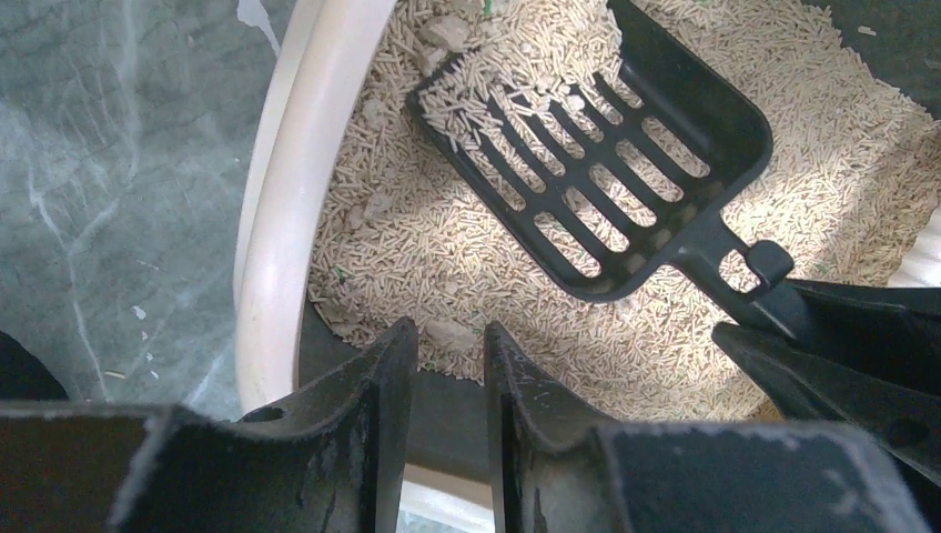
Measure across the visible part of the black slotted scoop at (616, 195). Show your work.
True size: about 10.0 cm
Edges: (539, 264), (736, 90)
Apparent size = sqrt((736 - 539)^2 + (264 - 90)^2) = 263 px
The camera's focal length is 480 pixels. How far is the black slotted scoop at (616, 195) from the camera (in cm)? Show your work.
Depth = focal length * true size / apparent size = 480 * 10.0 / 263 = 18.3 cm
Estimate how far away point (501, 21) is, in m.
0.18
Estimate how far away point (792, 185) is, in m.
0.25
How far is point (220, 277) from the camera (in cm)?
21.0
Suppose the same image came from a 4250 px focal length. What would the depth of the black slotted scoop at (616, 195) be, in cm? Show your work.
Depth = focal length * true size / apparent size = 4250 * 10.0 / 263 = 161.6 cm
